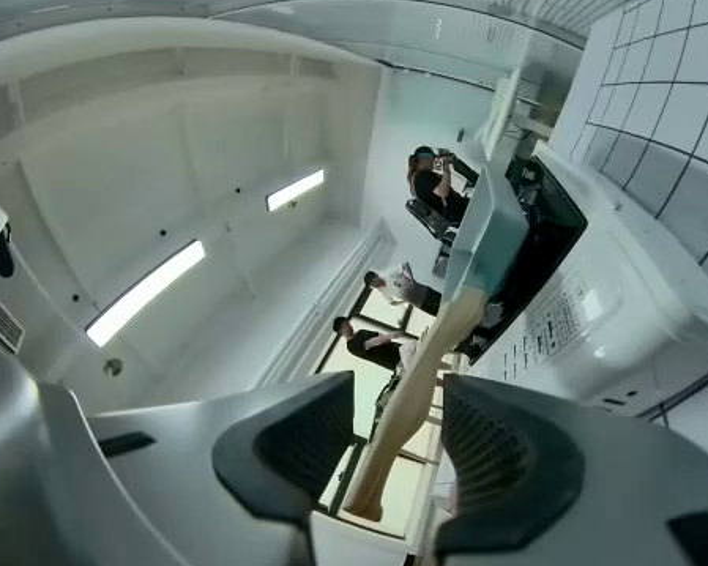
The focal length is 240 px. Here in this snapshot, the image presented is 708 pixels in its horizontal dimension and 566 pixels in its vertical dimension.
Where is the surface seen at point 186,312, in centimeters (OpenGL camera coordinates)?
(-213.1, -39.9, -284.3)

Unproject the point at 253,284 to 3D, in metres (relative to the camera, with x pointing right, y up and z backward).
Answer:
(-1.501, -0.035, -3.531)

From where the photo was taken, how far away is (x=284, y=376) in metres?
2.892

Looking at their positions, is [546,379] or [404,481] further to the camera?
[404,481]

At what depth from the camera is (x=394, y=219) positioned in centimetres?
484.8

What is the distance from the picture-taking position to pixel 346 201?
4.999 meters

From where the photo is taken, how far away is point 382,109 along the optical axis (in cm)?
348.5

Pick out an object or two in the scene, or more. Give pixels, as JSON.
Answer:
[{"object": "handle", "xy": [412, 398]}]

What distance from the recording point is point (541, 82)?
1.003 meters

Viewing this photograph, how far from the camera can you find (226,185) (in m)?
2.815

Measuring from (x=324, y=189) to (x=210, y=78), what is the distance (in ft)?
10.595

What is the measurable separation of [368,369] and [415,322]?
132.5cm

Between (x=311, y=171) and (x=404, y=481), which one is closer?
(x=404, y=481)

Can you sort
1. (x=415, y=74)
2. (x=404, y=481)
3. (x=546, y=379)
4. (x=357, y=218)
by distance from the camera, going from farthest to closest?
(x=357, y=218) → (x=415, y=74) → (x=404, y=481) → (x=546, y=379)

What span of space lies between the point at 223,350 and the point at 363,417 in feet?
6.657

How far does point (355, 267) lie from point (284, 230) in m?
1.416

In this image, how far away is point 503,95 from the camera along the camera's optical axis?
45.32 inches

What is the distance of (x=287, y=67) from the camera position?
2.621m
